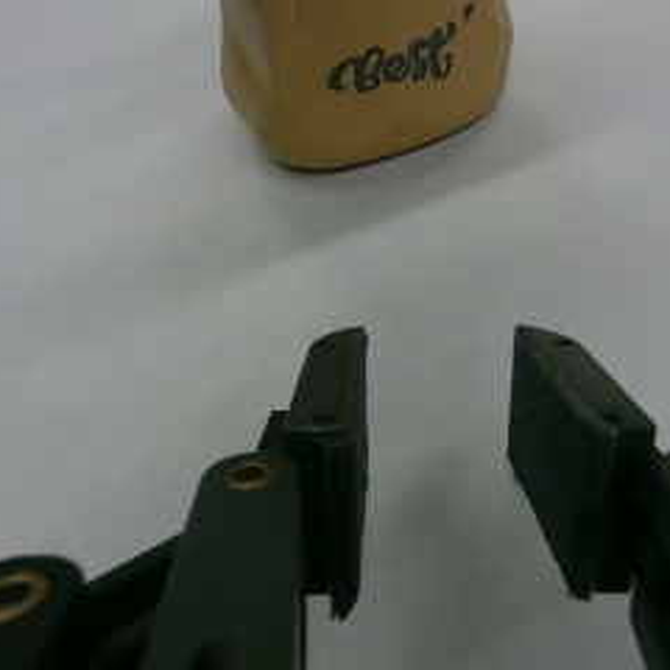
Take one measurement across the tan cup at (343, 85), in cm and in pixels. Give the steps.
True size ≈ 7.9 cm
Edges: (224, 85), (503, 85)
Size in the image = 503 − 224 = 279 px
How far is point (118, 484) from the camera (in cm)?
13.4
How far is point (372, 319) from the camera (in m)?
0.151
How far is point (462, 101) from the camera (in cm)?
16.7
